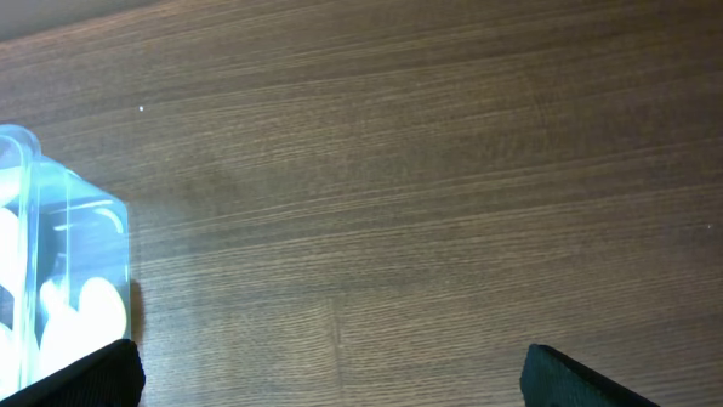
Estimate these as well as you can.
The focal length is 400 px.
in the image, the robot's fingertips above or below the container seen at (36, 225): below
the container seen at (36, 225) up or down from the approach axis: down
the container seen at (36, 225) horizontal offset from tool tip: 22.1 centimetres to the left
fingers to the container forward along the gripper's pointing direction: 18.9 centimetres
